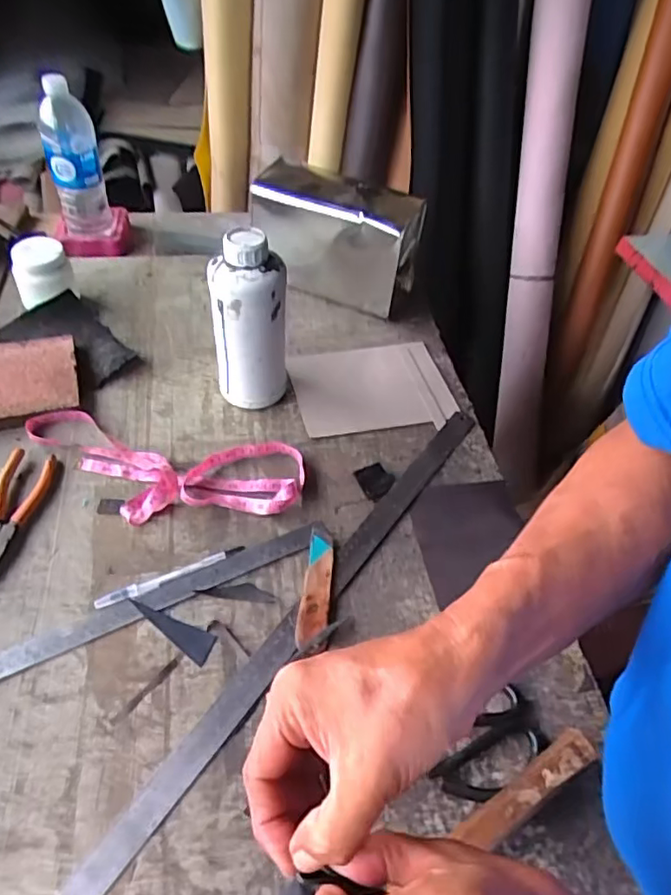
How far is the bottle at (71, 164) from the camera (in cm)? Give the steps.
Opposite edges: (53, 73), (91, 235)
True span ≈ 25.7 cm
Span in pixels = sqrt((91 - 53)^2 + (235 - 73)^2) = 166 px
Focal length ≈ 600 px
Distance = focal length * true span / span in pixels = 600 * 25.7 / 166 = 92.9 cm
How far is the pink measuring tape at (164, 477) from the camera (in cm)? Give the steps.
Opposite edges: (26, 431), (305, 477)
True span ≈ 31.8 cm
Span in pixels = sqrt((305 - 26)^2 + (477 - 431)^2) = 283 px
Distance = focal length * true span / span in pixels = 600 * 31.8 / 283 = 67.4 cm
